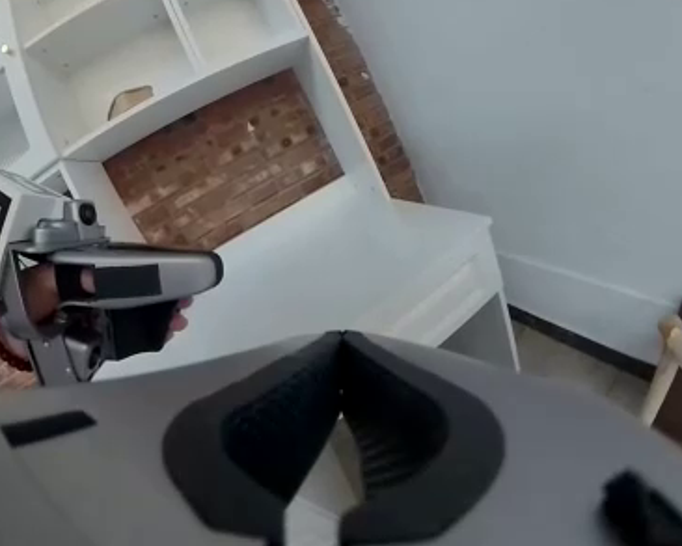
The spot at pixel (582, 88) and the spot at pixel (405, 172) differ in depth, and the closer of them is the spot at pixel (582, 88).
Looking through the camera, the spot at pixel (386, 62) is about 822 mm away.
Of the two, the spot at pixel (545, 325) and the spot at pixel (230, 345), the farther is the spot at pixel (545, 325).
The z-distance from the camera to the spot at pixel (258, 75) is 694 mm.
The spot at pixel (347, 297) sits 505 mm from the camera.
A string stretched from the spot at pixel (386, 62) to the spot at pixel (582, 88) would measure 688 mm.
